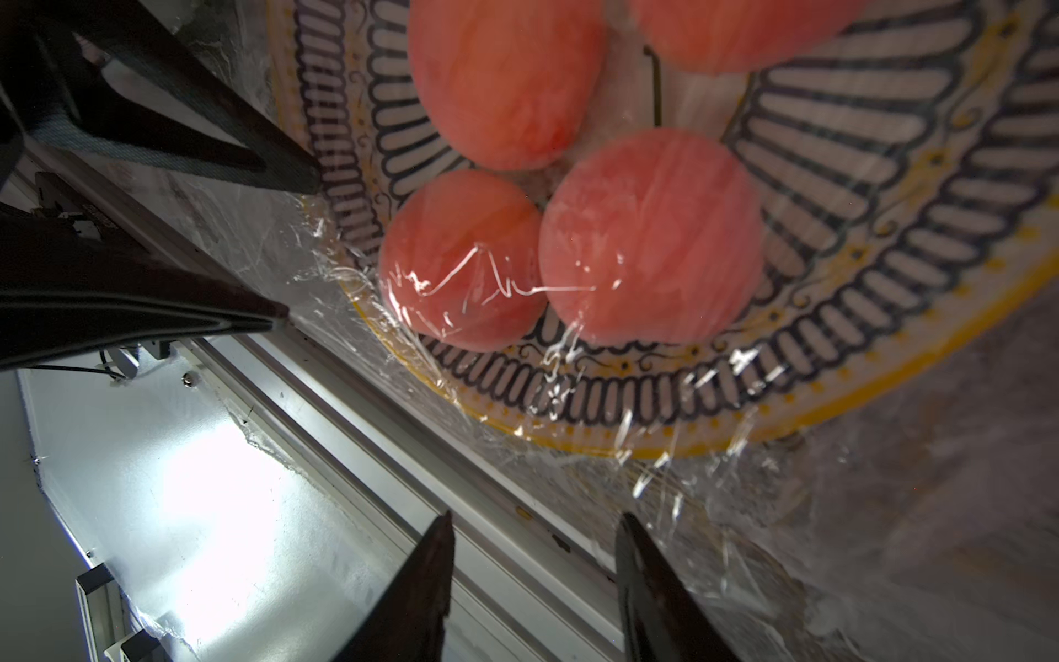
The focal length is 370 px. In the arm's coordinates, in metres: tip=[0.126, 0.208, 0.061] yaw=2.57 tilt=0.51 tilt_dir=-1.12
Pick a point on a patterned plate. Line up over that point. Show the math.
Patterned plate: at (859, 171)
Spot straight below the gripper: (594, 437)
Gap right in the image ≈ 0.062 m
Gap up in the image ≈ 0.084 m
Image right, in the arm's axes = (cos(yaw), sin(yaw)) = (cos(2.57), sin(2.57)) = (-0.841, 0.541)
Image up, in the arm's axes = (-sin(yaw), cos(yaw)) = (-0.541, -0.841)
Move = gap right · image right + gap up · image up = 0.062 · (-0.841, 0.541) + 0.084 · (-0.541, -0.841) = (-0.098, -0.037) m
Goal = tip + move = (0.126, 0.208) + (-0.098, -0.037) = (0.028, 0.171) m
Distance to move = √((-0.098)² + (-0.037)²) = 0.105 m
Lined up already (within 0.02 m)? 0.105 ≥ 0.02, so no
